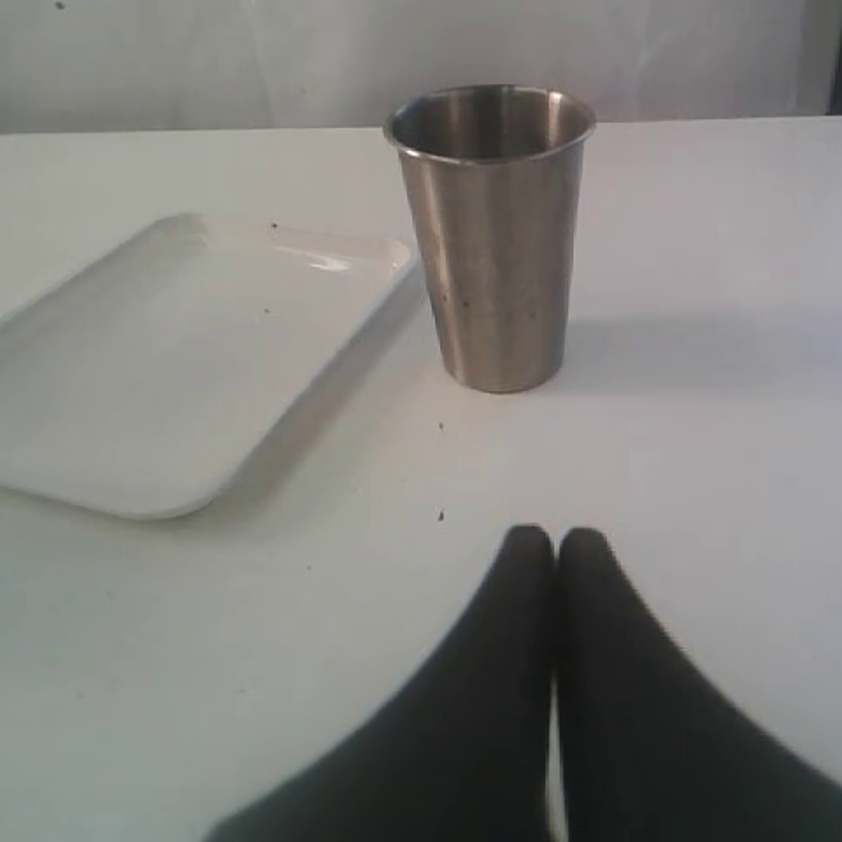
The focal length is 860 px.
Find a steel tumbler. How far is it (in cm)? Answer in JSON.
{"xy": [493, 235], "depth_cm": 35.0}
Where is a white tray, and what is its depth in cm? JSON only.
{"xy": [162, 367], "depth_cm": 43.5}
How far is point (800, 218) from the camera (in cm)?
57.2
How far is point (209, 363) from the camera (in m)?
0.437
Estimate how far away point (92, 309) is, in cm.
48.2
